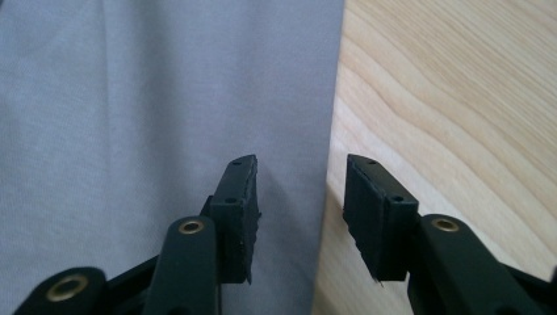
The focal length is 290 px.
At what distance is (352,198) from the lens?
0.311 ft

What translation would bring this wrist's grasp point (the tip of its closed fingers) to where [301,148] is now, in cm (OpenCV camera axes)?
(0.4, -1.1, 3.9)

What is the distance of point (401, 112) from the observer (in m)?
0.15

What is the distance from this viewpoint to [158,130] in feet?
0.50

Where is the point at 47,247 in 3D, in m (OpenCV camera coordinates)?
(-0.111, 0.044, 0.136)

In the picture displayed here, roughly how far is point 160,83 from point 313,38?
0.09 m

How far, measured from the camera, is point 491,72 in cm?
15.9

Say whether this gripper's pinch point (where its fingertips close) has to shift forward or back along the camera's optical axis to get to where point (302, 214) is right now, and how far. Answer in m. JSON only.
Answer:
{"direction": "forward", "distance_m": 0.031}

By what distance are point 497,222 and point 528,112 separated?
0.213 feet

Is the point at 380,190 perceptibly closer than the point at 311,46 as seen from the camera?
Yes

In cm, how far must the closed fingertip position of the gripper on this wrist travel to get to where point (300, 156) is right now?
3.9

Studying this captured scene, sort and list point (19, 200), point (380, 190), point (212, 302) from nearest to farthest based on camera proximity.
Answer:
point (212, 302) → point (380, 190) → point (19, 200)

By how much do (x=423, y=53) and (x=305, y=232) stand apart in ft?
0.40

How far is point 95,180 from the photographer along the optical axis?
0.486 feet

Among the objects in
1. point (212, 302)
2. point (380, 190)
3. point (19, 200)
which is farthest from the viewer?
point (19, 200)

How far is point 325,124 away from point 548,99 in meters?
0.12

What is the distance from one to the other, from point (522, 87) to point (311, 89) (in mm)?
116

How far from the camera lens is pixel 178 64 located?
0.543 ft

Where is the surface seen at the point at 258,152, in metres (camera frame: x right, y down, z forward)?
(-0.011, -0.002, 0.153)

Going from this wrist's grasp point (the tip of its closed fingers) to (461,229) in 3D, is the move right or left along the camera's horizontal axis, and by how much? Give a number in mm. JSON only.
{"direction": "right", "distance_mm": 34}

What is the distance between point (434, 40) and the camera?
0.17 meters

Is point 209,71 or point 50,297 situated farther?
point 209,71

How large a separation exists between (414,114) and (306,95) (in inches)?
2.29

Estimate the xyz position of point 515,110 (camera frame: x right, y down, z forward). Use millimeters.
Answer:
(127, -25, 151)

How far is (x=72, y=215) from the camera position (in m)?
0.14

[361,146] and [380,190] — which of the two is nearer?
[380,190]

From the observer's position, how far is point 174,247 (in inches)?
2.44
